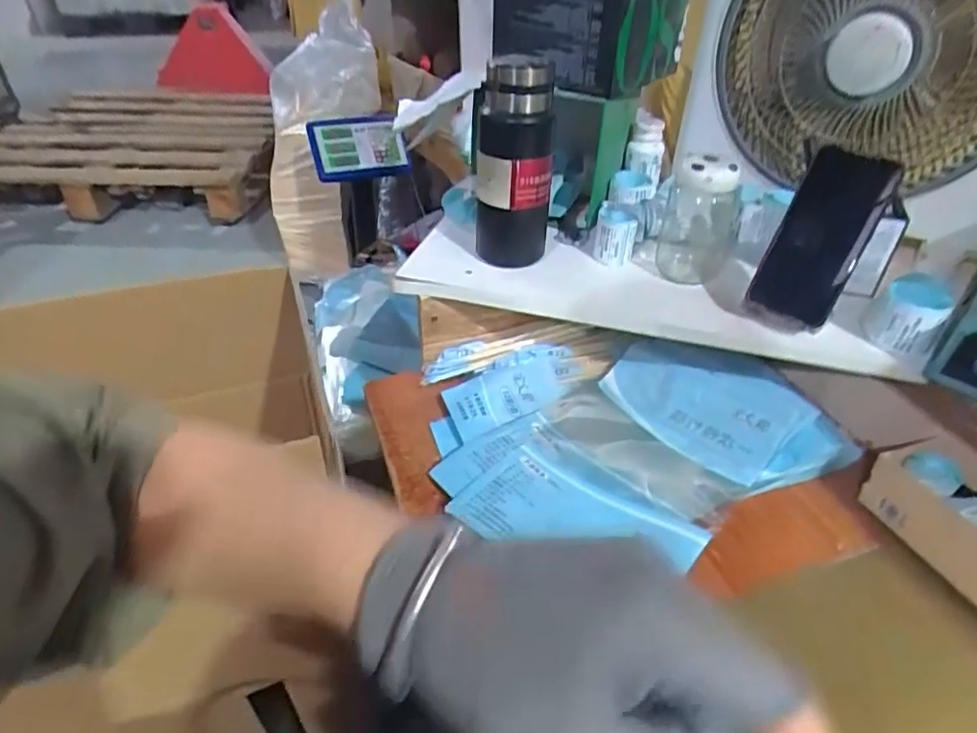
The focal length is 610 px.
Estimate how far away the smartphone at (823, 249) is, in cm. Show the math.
Opposite edges: (869, 158), (784, 323)
Physical size parallel to the image plane ≈ 17.7 cm
Apparent size = √((869 − 784)² + (323 − 158)²) = 186 px
Depth = focal length × physical size ÷ apparent size = 610 × 17.7 ÷ 186 = 58.0 cm
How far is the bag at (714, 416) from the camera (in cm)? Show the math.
Opposite edges: (630, 346), (823, 474)
Physical size parallel to the image plane ≈ 25.0 cm
Apparent size = √((823 − 630)² + (474 − 346)²) = 232 px
Depth = focal length × physical size ÷ apparent size = 610 × 25.0 ÷ 232 = 65.7 cm
